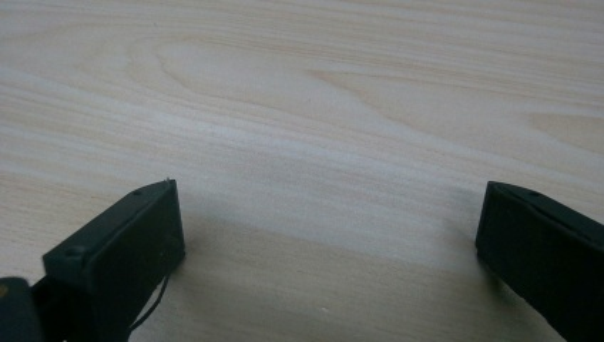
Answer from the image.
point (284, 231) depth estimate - 10.1 centimeters.
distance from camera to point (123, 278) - 6.0 centimeters.
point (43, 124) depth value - 12.0 centimeters.
